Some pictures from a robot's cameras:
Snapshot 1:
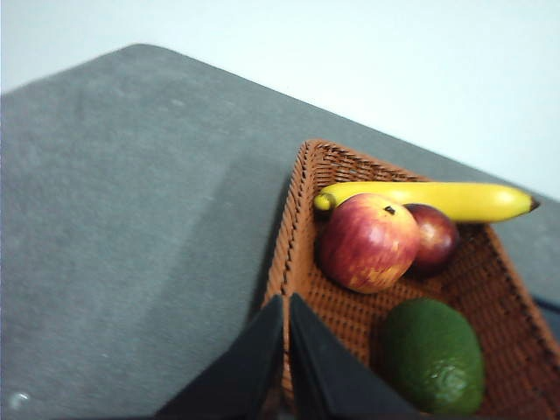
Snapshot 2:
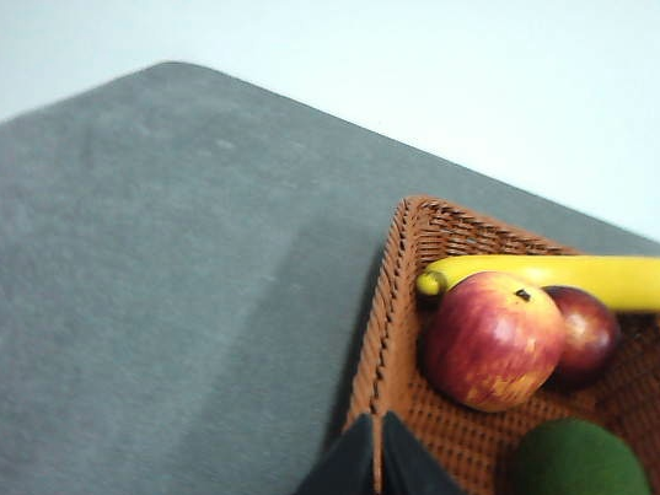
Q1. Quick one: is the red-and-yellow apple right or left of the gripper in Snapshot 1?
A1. Right.

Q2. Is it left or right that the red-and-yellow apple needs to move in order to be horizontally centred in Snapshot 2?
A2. Left.

